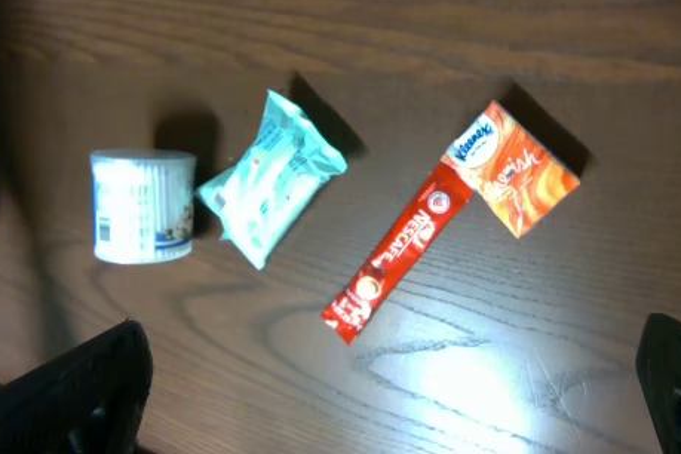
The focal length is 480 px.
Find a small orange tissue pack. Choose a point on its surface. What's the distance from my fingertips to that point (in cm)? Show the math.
Where the fingertips would meet: pixel (384, 361), depth: about 9.5 cm
Small orange tissue pack: pixel (503, 163), depth: about 29.4 cm
Ahead = object depth - fingertip depth = 29.4 - 9.5 = 19.9 cm
Right of the fingertips: about 7.2 cm
Down from the fingertips: about -4.8 cm
Total distance = sqrt(ahead^2 + right^2 + down^2) = sqrt(19.9^2 + 7.2^2 + (-4.8)^2) = 21.7 cm
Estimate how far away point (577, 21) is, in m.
0.30
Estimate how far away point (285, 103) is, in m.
0.36
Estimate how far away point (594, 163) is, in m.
0.31
